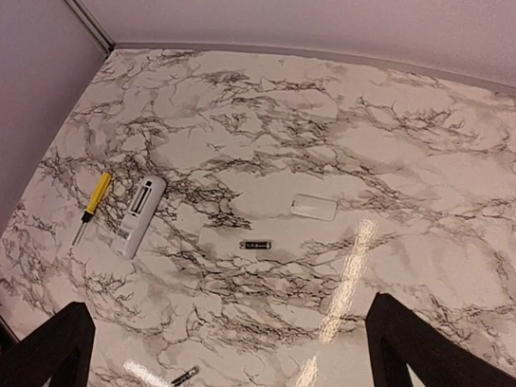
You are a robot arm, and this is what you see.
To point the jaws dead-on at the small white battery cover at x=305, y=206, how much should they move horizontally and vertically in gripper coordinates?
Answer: 11 cm right, 16 cm down.
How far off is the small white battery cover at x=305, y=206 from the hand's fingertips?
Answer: Around 35 cm.
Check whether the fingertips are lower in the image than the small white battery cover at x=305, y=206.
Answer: Yes.
